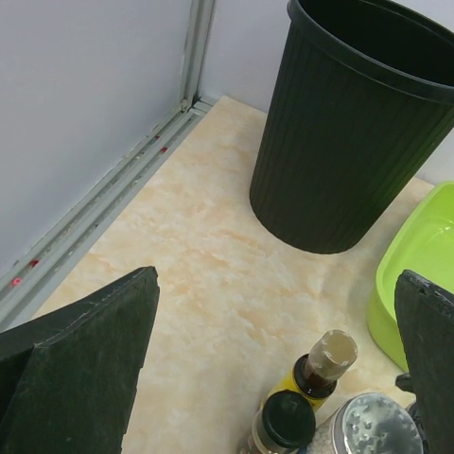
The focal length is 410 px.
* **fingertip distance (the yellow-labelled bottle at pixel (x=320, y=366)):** 6.6 in
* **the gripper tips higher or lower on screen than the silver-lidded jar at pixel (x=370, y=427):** higher
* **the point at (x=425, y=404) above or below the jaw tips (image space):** below
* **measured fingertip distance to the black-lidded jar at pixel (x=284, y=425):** 7.2 in
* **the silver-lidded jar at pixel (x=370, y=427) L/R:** right
